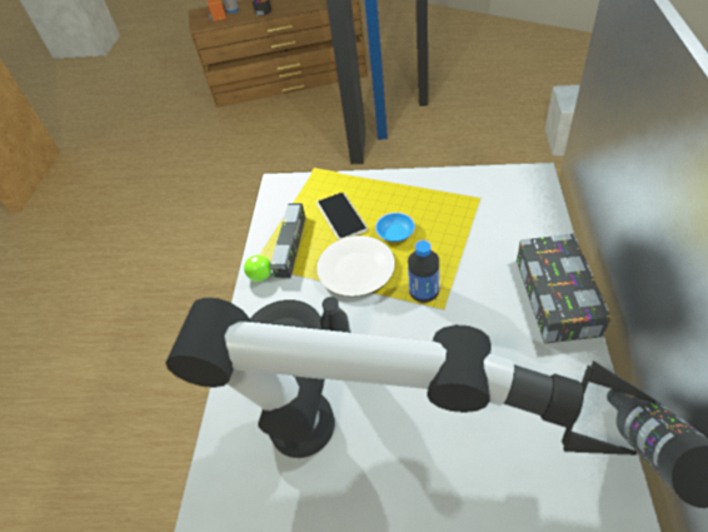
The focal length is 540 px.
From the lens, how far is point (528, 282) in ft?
3.541

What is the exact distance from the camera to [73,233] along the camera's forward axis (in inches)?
96.67

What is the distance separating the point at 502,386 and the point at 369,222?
63.1 cm

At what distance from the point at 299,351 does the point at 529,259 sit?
1.811 ft

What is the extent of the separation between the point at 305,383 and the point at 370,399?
16.5cm

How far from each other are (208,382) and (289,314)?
1.192 ft

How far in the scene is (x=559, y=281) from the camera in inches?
40.46

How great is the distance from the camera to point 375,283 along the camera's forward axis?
114.5 centimetres

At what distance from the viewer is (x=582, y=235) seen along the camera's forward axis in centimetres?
121.5

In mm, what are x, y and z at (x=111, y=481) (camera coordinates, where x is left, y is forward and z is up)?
(736, 1693, -658)

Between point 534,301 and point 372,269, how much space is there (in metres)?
0.352

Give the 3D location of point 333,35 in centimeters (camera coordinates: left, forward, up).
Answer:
(7.6, 208.1, 88.7)

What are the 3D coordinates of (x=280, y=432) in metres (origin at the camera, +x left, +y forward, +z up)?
(0.117, 0.877, -0.269)

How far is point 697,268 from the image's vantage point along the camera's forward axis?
707 mm

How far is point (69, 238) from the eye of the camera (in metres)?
2.437

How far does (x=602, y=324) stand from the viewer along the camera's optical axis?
3.213ft

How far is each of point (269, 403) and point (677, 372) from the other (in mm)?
618

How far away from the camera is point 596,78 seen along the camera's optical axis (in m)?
1.089
